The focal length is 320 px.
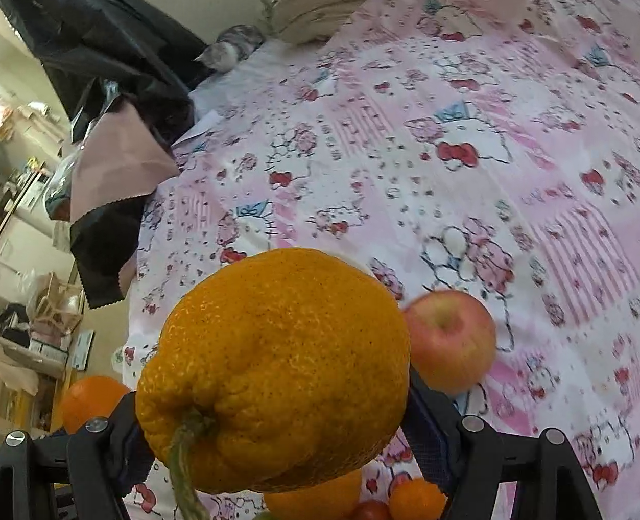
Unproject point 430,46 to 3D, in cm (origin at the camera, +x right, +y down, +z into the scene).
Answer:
(22.8, -41.5, 48.3)

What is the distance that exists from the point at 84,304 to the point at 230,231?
2.00 m

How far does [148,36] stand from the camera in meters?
0.86

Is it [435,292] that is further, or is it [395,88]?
[395,88]

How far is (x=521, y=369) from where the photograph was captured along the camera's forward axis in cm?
20.7

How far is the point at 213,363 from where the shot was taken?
60 millimetres

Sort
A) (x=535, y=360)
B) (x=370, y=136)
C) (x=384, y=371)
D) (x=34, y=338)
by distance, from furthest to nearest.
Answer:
(x=34, y=338) > (x=370, y=136) > (x=535, y=360) > (x=384, y=371)

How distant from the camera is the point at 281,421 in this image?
0.06 m

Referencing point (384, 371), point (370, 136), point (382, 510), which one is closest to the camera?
point (384, 371)

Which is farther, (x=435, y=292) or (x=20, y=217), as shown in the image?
(x=20, y=217)

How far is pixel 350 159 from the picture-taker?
1.420ft

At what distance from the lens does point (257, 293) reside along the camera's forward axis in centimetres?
7.5

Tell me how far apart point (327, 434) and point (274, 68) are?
98.9 cm

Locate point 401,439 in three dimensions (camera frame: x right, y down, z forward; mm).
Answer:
(72, 148, 227)

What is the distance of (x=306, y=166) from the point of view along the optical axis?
1.554 ft

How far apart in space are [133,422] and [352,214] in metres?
0.34

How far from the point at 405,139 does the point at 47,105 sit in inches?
136.87

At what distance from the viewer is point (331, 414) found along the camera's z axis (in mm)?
65

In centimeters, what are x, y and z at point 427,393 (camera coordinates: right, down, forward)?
(3.3, 3.9, 8.5)

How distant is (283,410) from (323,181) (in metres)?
0.40

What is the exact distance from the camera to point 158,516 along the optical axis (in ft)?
0.83

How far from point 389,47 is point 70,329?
2376mm
